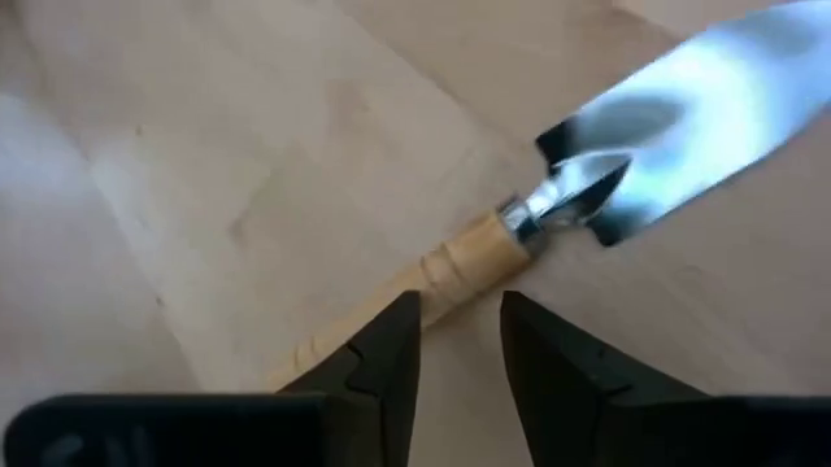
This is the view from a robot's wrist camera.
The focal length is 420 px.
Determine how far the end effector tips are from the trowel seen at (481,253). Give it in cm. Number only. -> 1.8
